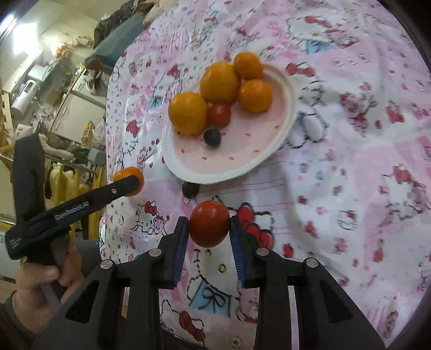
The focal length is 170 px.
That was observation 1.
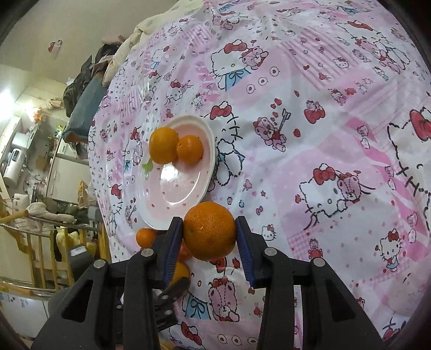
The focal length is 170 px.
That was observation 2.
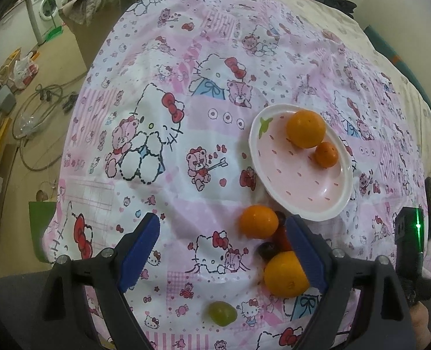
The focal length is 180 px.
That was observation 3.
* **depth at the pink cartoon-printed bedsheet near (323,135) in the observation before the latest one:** 15 cm.
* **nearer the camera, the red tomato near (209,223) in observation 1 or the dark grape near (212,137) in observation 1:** The red tomato.
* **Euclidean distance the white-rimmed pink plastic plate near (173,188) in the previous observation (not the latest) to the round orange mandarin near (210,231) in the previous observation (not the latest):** 19 cm.
